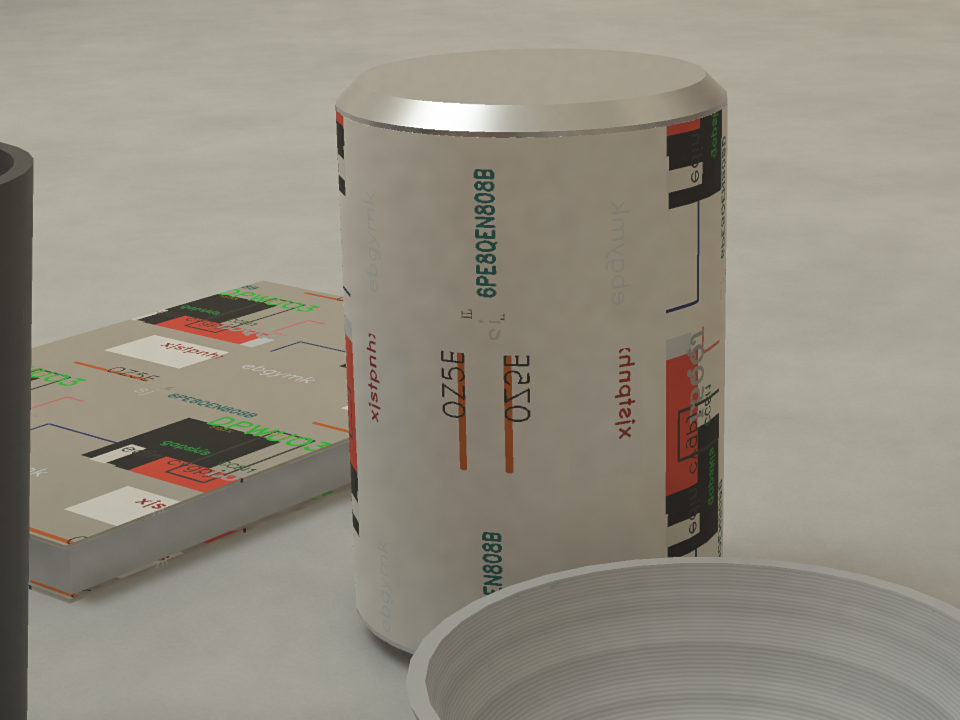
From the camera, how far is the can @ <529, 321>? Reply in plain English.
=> Looking through the camera, the can @ <529, 321> is about 38.7 centimetres away.
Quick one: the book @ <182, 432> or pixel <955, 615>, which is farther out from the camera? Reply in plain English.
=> Of the pair pixel <955, 615> and the book @ <182, 432>, the one farther out is the book @ <182, 432>.
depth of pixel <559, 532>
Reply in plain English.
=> From the lens, pixel <559, 532> is about 39.9 centimetres away.
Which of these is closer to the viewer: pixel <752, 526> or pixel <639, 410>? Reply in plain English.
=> Of pixel <752, 526> and pixel <639, 410>, the one in front from the camera's view is pixel <639, 410>.
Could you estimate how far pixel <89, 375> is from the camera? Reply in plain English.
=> In this image, the depth of pixel <89, 375> is roughly 56.6 centimetres.
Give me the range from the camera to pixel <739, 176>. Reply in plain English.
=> In this image, the depth of pixel <739, 176> is roughly 84.9 centimetres.
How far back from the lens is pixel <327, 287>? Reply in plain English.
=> The estimated depth of pixel <327, 287> from the camera is 69.9 centimetres.
